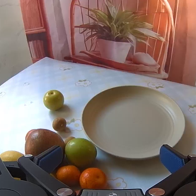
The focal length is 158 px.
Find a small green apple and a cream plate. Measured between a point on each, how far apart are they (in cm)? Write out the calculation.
Small green apple: pixel (54, 99), depth ≈ 32.3 cm
Cream plate: pixel (133, 120), depth ≈ 30.9 cm
Difference across the image ≈ 17.2 cm
Depth difference = 32.3 - 30.9 = 1.4 cm
Distance = √(difference across the image² + depth difference²) = √(17.2² + 1.4²) = 17.3 cm
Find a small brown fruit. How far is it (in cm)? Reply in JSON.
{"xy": [59, 123], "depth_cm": 28.3}
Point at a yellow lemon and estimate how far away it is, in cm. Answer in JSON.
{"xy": [11, 155], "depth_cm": 19.2}
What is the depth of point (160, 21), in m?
0.430
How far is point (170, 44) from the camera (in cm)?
46.6
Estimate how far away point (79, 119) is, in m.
0.321
